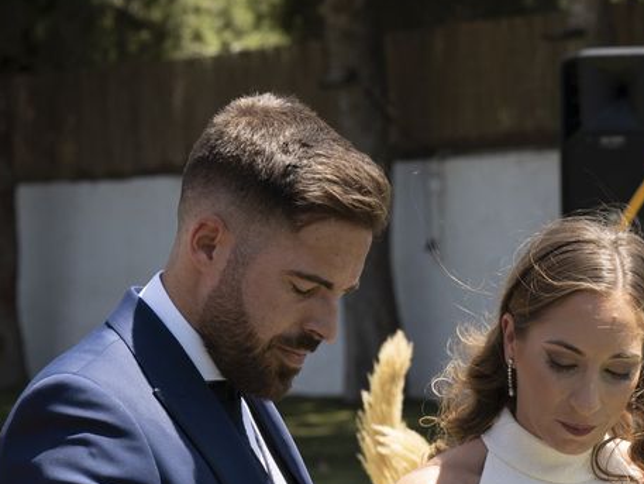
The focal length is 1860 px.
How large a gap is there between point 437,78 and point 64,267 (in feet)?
22.6

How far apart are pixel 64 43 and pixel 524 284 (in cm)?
1979

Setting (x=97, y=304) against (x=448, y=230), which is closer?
(x=448, y=230)

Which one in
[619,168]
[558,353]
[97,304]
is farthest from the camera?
[97,304]

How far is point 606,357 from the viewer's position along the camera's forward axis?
3276 millimetres

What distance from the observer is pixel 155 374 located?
8.30ft

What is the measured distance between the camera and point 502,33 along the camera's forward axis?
702 inches

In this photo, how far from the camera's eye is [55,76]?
23117 mm

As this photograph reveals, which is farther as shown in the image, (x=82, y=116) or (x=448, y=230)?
(x=82, y=116)

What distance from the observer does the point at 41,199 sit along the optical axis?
23.9 m

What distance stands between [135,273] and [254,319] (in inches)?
782

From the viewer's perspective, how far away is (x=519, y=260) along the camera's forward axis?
11.4ft

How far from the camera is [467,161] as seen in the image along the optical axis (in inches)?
720

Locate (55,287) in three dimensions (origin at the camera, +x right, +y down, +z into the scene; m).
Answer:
(-3.37, 0.57, 23.68)

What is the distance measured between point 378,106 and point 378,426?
13018 millimetres

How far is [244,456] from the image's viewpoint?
101 inches

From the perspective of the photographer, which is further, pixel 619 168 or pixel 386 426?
pixel 619 168

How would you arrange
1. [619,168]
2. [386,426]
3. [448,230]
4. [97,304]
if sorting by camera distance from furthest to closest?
1. [97,304]
2. [448,230]
3. [619,168]
4. [386,426]

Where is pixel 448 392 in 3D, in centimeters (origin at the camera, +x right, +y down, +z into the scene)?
(25, 29, 363)

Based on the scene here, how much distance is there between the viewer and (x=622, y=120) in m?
8.16

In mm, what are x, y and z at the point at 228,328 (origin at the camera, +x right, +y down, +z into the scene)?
(-127, 117, 2544)

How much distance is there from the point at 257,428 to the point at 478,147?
15.6 m

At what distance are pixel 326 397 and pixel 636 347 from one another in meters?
16.5
